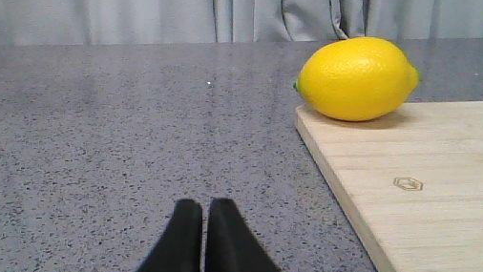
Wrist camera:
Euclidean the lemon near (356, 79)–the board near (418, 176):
8.3 centimeters
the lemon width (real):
7.3 centimeters
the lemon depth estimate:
35.1 centimeters
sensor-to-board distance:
30.3 centimeters
